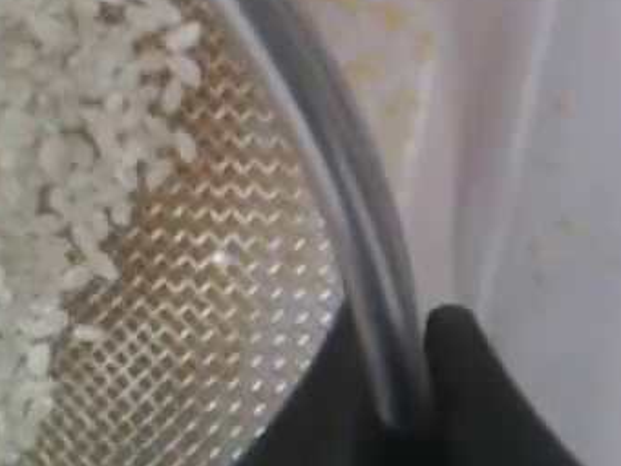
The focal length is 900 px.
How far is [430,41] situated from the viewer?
0.460 feet

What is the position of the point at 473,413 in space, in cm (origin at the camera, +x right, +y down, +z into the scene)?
(1.7, 1.9, 9.6)

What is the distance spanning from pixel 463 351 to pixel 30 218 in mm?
81

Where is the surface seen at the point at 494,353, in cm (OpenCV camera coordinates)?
(2.3, 1.5, 11.1)

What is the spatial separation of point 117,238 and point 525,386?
2.92 inches

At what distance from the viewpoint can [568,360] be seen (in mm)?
155

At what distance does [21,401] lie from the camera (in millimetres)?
161

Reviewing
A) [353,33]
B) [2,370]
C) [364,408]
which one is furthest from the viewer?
[2,370]

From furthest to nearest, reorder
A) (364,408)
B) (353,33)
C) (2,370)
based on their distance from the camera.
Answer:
(2,370), (353,33), (364,408)

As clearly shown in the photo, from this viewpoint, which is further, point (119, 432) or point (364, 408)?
point (119, 432)

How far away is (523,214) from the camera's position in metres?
0.15

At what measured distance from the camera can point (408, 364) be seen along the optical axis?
3.74 inches

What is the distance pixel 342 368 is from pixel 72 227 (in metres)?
0.07

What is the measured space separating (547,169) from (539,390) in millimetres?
39

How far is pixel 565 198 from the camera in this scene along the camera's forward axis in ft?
0.49

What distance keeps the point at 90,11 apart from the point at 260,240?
4.5 cm

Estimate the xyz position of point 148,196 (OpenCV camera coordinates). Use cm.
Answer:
(-2.6, -0.6, 14.9)

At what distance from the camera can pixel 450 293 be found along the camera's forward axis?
15.6 centimetres

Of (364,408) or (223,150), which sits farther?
(223,150)

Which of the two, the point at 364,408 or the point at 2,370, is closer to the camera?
the point at 364,408

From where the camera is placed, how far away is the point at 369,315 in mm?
95

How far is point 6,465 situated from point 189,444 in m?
0.03

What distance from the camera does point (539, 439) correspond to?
89 mm
